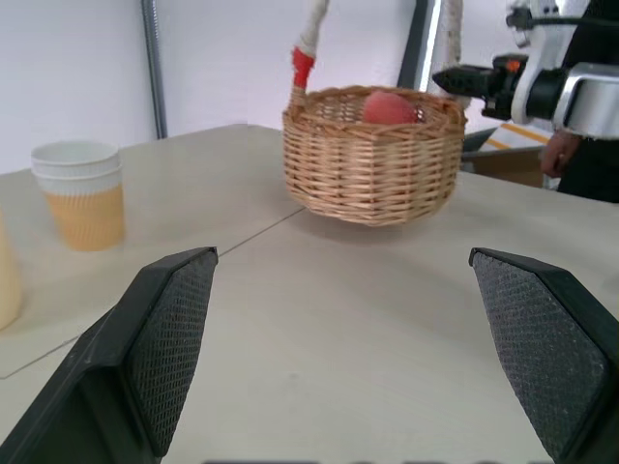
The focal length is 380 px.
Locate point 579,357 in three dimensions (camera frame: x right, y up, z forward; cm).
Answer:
(4.5, -2.1, 6.3)

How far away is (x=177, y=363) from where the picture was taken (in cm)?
7.6

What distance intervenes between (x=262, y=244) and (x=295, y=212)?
9.4 centimetres

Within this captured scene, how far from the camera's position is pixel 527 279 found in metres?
0.079

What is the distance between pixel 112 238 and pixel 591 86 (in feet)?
1.558

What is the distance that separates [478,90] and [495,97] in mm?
20

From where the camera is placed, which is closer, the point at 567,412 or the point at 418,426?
the point at 567,412

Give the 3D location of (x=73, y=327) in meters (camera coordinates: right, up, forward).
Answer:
(-0.187, -0.075, 0.300)

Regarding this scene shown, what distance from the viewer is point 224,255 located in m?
0.398

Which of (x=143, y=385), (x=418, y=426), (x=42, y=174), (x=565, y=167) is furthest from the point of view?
(x=565, y=167)

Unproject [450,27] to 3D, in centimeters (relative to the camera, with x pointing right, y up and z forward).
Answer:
(15.3, 22.5, 41.1)

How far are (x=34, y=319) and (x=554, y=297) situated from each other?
1.183 feet

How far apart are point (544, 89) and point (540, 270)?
350mm

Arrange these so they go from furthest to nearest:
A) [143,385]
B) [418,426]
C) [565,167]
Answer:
[565,167], [418,426], [143,385]

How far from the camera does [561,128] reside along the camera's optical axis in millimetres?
344

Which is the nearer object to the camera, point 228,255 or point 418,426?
point 418,426

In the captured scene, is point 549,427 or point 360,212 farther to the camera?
point 360,212

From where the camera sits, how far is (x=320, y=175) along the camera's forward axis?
1.274 feet

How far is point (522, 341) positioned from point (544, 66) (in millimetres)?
370

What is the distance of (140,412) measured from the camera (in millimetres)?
63

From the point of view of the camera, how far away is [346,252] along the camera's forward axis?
410 mm

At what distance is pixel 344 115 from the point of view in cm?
50.3

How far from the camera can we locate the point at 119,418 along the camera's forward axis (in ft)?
0.198
